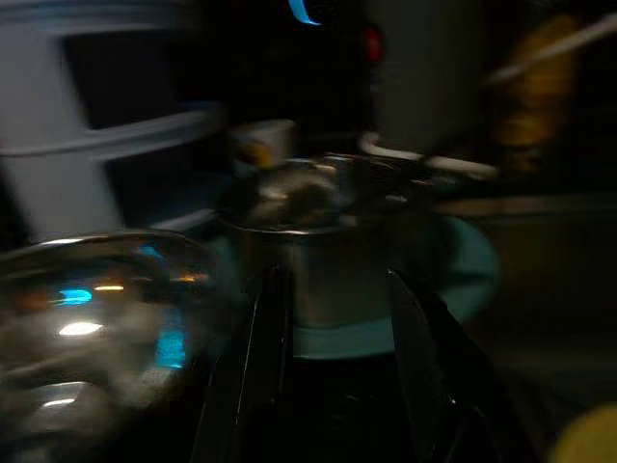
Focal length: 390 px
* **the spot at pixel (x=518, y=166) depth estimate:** 18 inches.
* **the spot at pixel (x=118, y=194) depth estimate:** 14 inches.
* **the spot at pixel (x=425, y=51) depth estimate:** 15 inches.
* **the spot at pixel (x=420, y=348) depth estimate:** 3 inches.
